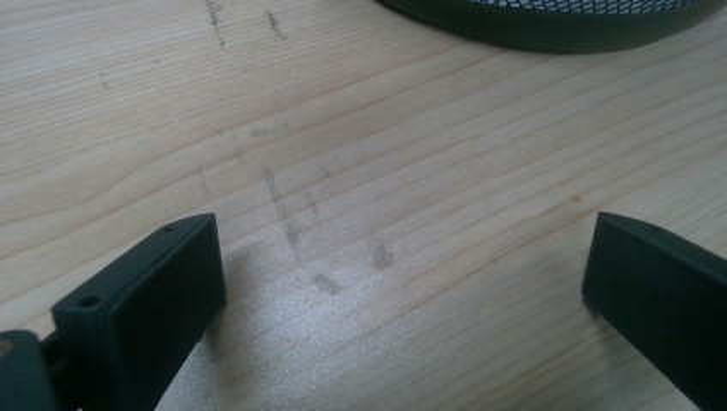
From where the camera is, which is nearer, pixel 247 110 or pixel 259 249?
pixel 259 249

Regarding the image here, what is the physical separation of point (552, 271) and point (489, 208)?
25 mm

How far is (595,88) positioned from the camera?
13.6 centimetres

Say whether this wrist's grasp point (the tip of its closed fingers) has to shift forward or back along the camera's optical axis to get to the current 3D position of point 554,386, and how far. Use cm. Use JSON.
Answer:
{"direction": "back", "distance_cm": 1.9}

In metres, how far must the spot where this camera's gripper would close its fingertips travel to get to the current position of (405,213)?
0.006

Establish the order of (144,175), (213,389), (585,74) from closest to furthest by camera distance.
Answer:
(213,389) < (144,175) < (585,74)

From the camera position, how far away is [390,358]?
0.097m

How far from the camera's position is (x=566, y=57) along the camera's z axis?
142 millimetres

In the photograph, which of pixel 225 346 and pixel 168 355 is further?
pixel 225 346

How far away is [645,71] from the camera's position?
0.139 meters

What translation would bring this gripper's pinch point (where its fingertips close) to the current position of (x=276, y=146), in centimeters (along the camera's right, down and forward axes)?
(-3.8, -2.7, 1.0)

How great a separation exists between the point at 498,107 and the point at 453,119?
0.057ft

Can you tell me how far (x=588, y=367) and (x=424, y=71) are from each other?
0.107 meters

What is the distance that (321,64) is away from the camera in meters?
0.138

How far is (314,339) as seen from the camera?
0.098 metres

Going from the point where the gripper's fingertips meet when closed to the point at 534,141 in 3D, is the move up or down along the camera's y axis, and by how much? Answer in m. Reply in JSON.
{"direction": "up", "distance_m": 0.029}

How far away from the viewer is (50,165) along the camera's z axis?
0.118m

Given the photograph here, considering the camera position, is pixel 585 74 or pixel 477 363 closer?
pixel 477 363

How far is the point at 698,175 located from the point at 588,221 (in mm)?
44

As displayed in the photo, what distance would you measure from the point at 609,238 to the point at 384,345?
5.9 cm

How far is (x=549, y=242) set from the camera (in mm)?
111

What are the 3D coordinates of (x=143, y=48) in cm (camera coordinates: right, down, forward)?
(-8.3, -5.9, 14.0)

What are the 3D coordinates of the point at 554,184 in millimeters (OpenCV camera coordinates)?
(61, -7, 119)

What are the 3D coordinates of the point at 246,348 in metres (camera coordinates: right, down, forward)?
(-0.031, 0.038, 0.097)

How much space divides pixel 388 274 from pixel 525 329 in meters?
0.040

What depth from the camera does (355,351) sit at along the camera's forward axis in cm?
9.7

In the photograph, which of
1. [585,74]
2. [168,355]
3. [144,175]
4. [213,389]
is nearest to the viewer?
[168,355]
